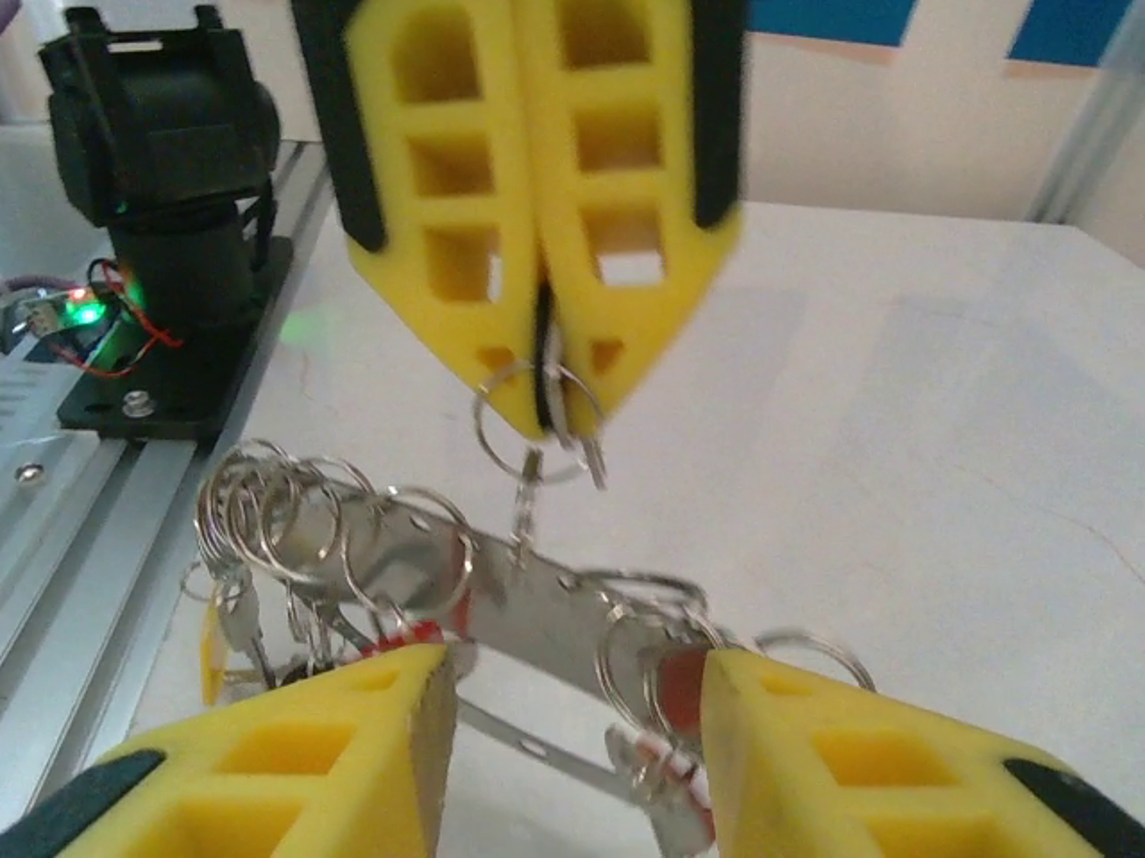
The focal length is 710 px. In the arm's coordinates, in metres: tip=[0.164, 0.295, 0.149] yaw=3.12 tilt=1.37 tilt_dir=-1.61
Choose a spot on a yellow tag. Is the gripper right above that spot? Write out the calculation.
Yellow tag: at (212, 647)
Where the gripper would land: below the image
Offset right in the image ≈ -0.108 m
Offset up in the image ≈ 0.086 m
Image right, in the arm's axes = (cos(yaw), sin(yaw)) = (cos(3.12), sin(3.12)) = (-1.000, 0.022)
Image up, in the arm's axes = (-sin(yaw), cos(yaw)) = (-0.022, -1.000)
Move = offset right × image right + offset up × image up = -0.108 × (-1.000, 0.022) + 0.086 × (-0.022, -1.000) = (0.106, -0.088) m
New position = tip + move = (0.164, 0.295) + (0.106, -0.088) = (0.270, 0.207) m
Length of the move = √(0.106² + (-0.088)²) = 0.138 m
Lined up (within 0.02 m)? 0.138 ≥ 0.02, so no
